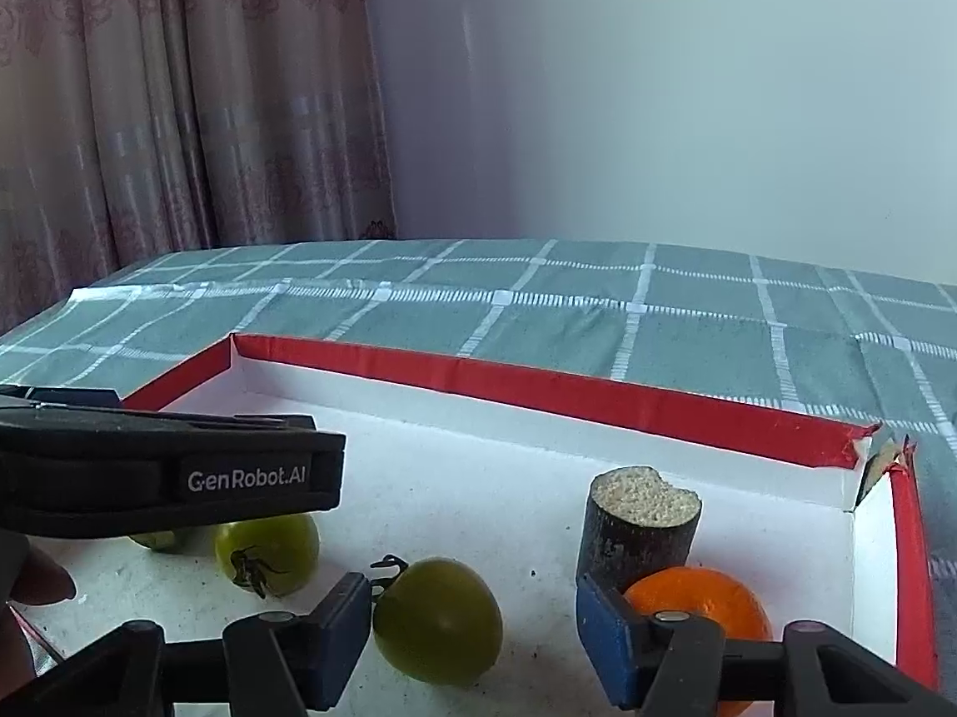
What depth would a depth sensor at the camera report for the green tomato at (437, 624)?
158 mm
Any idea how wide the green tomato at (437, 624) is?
35 mm
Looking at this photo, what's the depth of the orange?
146 mm
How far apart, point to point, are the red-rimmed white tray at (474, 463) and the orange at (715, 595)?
131 mm
